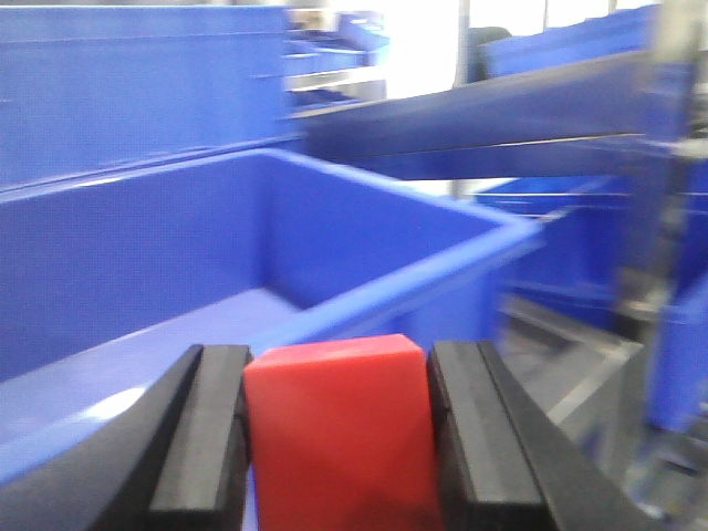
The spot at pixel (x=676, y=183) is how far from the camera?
48.3 centimetres
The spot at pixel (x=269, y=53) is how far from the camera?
66.1 centimetres
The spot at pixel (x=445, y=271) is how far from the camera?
35.2 centimetres
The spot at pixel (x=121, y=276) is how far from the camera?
55.3 centimetres
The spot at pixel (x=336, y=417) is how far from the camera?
10.0 centimetres
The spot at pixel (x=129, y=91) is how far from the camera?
56.7 centimetres
